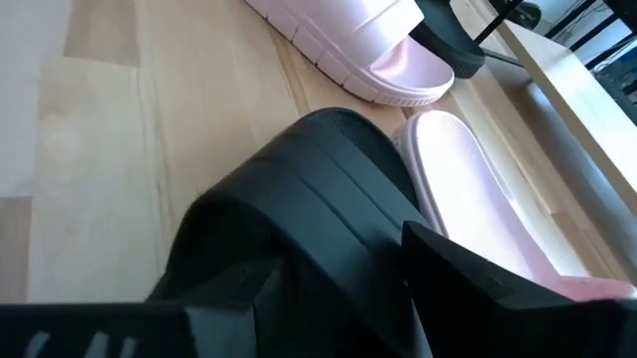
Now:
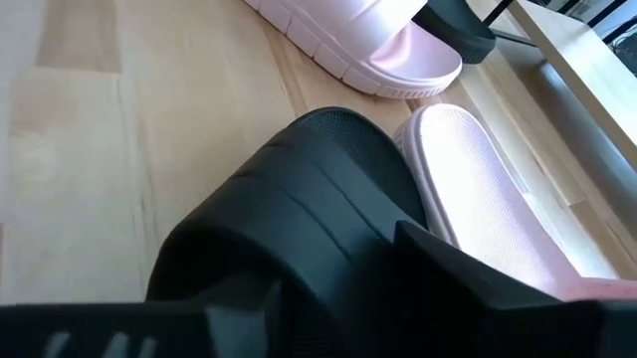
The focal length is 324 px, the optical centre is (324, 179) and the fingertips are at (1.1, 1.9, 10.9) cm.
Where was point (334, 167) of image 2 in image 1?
[346, 158]
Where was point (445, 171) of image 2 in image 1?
[439, 171]
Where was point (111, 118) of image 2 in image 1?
[130, 107]
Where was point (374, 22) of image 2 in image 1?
[375, 34]
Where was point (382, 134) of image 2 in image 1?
[382, 135]
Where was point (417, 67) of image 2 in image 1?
[413, 77]
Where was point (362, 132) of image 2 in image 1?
[364, 132]
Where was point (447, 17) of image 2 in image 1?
[441, 34]
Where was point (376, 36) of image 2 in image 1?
[376, 47]
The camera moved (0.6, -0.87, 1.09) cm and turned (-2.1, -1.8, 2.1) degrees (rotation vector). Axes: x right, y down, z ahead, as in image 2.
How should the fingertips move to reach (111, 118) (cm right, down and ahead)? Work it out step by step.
In image 1: (130, 107)
Lens distortion: small
Without the rotation = (130, 107) rotated by (2.1, 1.8, -2.1) degrees = (139, 103)
Parallax in x = 139 - 111 = 28 px
Pixels from centre = 139 - 324 = -185 px
Depth = (focal length * move right - pixels from centre * move ahead) / parallax = (324 * 0.6 - (-185) * 1.09) / 28 = (194.4 - (-201.65)) / 28 = 396.05 / 28 = 14.1 cm
Right of the camera = (x - centre x) * depth / focal length = (111 - 324) * 14.1 / 324 = -9.3 cm
Down from the camera = (y - centre y) * depth / focal length = (118 - 179) * 14.1 / 324 = -2.7 cm
From the fingertips = (right, down, depth) - fingertips = (-9.3, -2.7, 14.1) - (1.1, 1.9, 10.9) = (-10.4, -4.6, 3.2) cm
Is that point where the fingertips would close? no
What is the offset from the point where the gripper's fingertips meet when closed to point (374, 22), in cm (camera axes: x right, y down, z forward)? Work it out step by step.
In image 1: (375, 34)
Lens distortion: small
Without the rotation = (375, 34) rotated by (2.1, 1.8, -2.1) degrees = (381, 17)
Parallax in x = 381 - 374 = 7 px, too small to triangulate
Depth ≈ 19.2 cm
Right of the camera = (x - centre x) * depth / focal length = (374 - 324) * 19.2 / 324 = 3.0 cm
Down from the camera = (y - centre y) * depth / focal length = (22 - 179) * 19.2 / 324 = -9.3 cm
From the fingertips = (right, down, depth) - fingertips = (3.0, -9.3, 19.2) - (1.1, 1.9, 10.9) = (1.9, -11.2, 8.3) cm
Is that point where the fingertips would close? no
